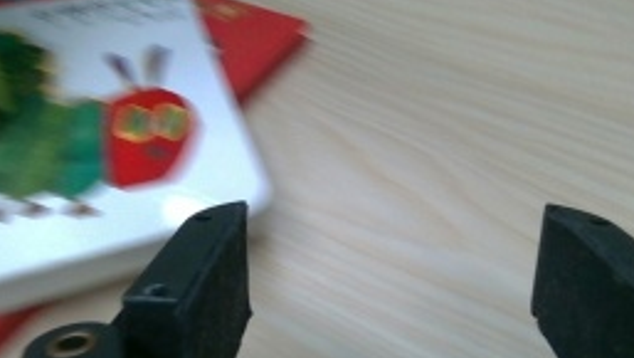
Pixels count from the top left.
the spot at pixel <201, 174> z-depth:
5.7 inches
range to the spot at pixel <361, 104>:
7.8 inches
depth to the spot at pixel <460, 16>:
9.4 inches
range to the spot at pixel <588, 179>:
6.8 inches
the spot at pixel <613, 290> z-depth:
2.8 inches
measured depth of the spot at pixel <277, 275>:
5.9 inches
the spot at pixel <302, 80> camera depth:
8.3 inches
